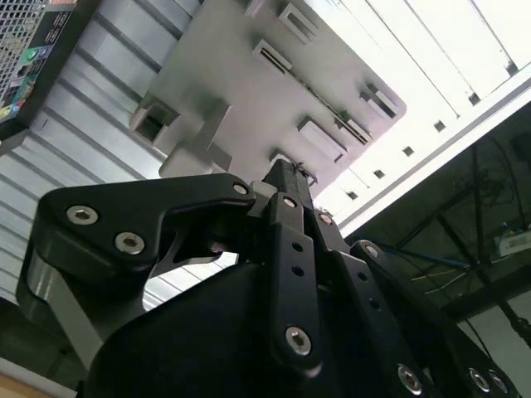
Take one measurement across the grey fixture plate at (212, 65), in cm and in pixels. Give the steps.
Physical size ≈ 21.3 cm
Opposite edges: (195, 16), (346, 166)
Size in the image = √((346 − 195)² + (166 − 16)²) = 213 px
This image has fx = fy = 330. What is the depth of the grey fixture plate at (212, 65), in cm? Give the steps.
Distance from the camera = focal length × physical size / size in the image = 330 × 21.3 / 213 = 33.0 cm
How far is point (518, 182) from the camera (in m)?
1.255
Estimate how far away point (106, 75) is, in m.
0.332
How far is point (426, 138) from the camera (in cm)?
35.6
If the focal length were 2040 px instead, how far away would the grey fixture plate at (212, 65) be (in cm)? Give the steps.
Distance from the camera = focal length × physical size / size in the image = 2040 × 21.3 / 213 = 204.0 cm
